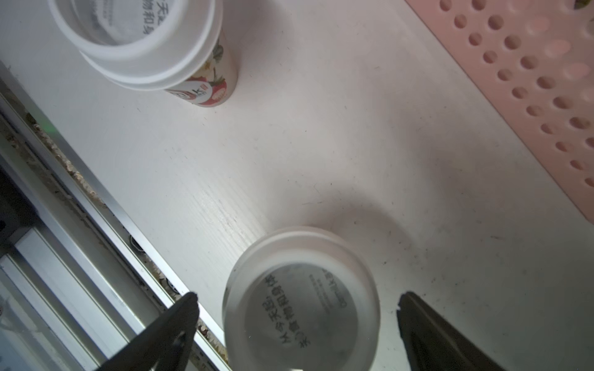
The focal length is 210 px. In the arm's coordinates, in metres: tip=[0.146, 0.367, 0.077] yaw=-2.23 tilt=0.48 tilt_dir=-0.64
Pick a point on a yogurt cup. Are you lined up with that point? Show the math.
Yogurt cup: at (164, 50)
Spot straight below the gripper: (299, 255)
Error right in the picture ≈ -0.056 m
Error up in the picture ≈ 0.102 m
Picture right, in the arm's axes = (cos(yaw), sin(yaw)) = (cos(-2.23), sin(-2.23)) = (-0.612, -0.790)
Picture up, in the arm's axes = (-sin(yaw), cos(yaw)) = (0.790, -0.612)
Move = error right × picture right + error up × picture up = -0.056 × (-0.612, -0.790) + 0.102 × (0.790, -0.612) = (0.115, -0.018) m
Target = tip + move = (0.146, 0.367) + (0.115, -0.018) = (0.261, 0.349) m
Length of the move = √(0.115² + (-0.018)²) = 0.116 m
Lined up (within 0.02 m)? 0.116 ≥ 0.02, so no
